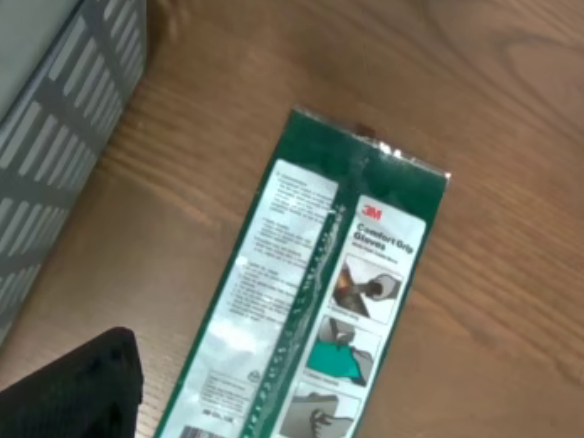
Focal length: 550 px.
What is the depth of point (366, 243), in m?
0.426
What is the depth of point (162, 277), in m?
0.397
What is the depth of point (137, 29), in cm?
29.5
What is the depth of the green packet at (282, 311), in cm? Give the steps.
Physical span ≈ 13.6 cm
Edge pixels: (218, 286), (386, 353)
Span in the image = √((386 - 218)² + (353 - 286)²) = 181 px
Depth = focal length · physical span / span in the image = 550 · 13.6 / 181 = 41.3 cm
